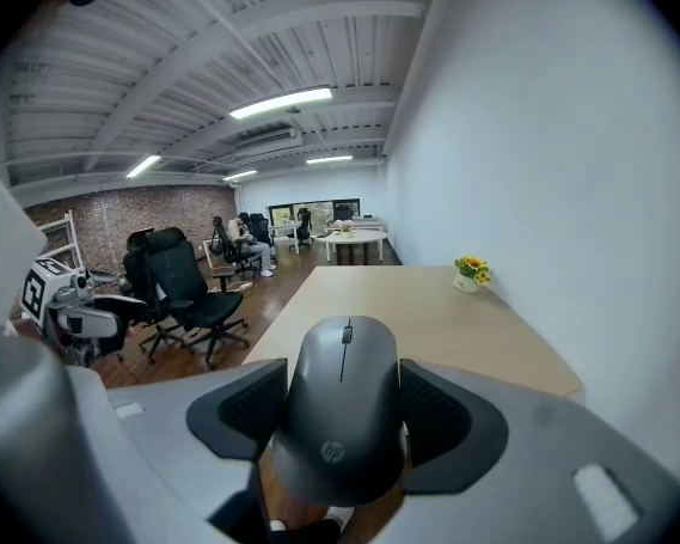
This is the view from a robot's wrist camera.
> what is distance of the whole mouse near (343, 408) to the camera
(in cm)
It's 7.2 cm away.
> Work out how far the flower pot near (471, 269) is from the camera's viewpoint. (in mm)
It's 727 mm away.
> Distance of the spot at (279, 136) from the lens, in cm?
Its depth is about 354.6 cm.
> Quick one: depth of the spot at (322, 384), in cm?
Around 7.9 cm.
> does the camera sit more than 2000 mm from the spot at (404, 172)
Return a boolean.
true
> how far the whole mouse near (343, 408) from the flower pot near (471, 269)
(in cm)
Around 90.1 cm, point to point.
